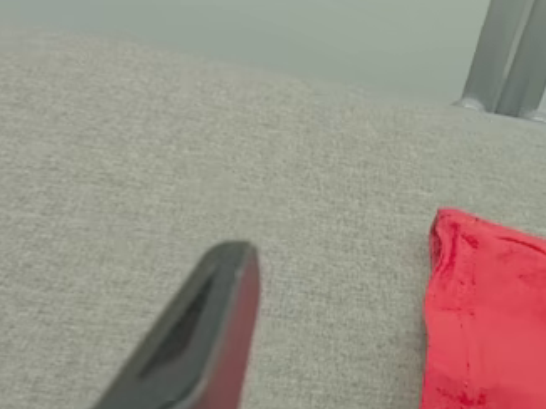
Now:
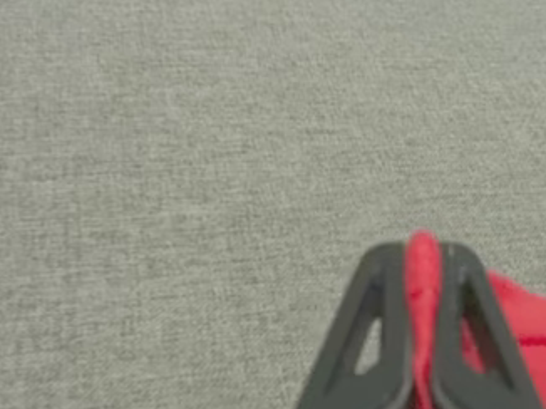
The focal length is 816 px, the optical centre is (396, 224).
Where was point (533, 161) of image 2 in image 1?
out of view
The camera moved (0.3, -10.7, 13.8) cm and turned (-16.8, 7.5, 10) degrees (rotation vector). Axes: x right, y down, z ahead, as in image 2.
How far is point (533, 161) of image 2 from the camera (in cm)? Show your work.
In image 1: out of view, so can't triangulate
Estimated depth ≈ 22.6 cm
